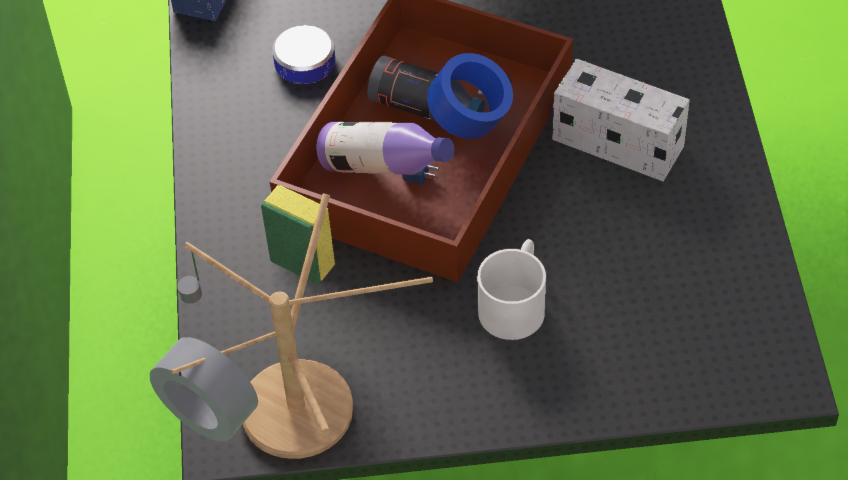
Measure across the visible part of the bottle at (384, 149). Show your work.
True size ≈ 6.3 cm
Edge pixels: (384, 173), (386, 123)
Size in pixels = √((386 − 384)² + (173 − 123)²) = 50 px
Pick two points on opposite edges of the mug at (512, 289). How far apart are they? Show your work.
True size ≈ 11.0 cm
Edge pixels: (512, 249), (512, 339)
Size in pixels = 339 − 249 = 90 px
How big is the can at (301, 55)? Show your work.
True size ≈ 8.3 cm
Edge pixels: (273, 55), (334, 55)
Size in pixels = 334 − 273 = 61 px
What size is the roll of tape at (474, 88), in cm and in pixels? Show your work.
True size ≈ 11.2 cm
Edge pixels: (443, 128), (495, 63)
Size in pixels = √((495 − 443)² + (128 − 63)²) = 83 px
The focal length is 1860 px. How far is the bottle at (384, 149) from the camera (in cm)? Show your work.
Distance from the camera = focal length × true size ÷ size in pixels = 1860 × 6.3 ÷ 50 = 234.4 cm
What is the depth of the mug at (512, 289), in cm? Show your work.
Distance from the camera = focal length × true size ÷ size in pixels = 1860 × 11.0 ÷ 90 = 227.3 cm
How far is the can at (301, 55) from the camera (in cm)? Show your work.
Distance from the camera = focal length × true size ÷ size in pixels = 1860 × 8.3 ÷ 61 = 253.1 cm
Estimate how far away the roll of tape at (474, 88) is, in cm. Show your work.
Distance from the camera = focal length × true size ÷ size in pixels = 1860 × 11.2 ÷ 83 = 251.0 cm
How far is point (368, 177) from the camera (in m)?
2.451
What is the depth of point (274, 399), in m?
2.233
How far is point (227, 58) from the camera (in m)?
2.594
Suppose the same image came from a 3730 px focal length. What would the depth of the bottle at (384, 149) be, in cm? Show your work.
Distance from the camera = focal length × true size ÷ size in pixels = 3730 × 6.3 ÷ 50 = 470.0 cm
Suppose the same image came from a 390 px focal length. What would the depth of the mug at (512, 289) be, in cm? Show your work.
Distance from the camera = focal length × true size ÷ size in pixels = 390 × 11.0 ÷ 90 = 47.7 cm
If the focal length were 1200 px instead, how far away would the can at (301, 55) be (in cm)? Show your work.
Distance from the camera = focal length × true size ÷ size in pixels = 1200 × 8.3 ÷ 61 = 163.3 cm
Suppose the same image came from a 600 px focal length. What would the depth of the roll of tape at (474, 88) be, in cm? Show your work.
Distance from the camera = focal length × true size ÷ size in pixels = 600 × 11.2 ÷ 83 = 81.0 cm
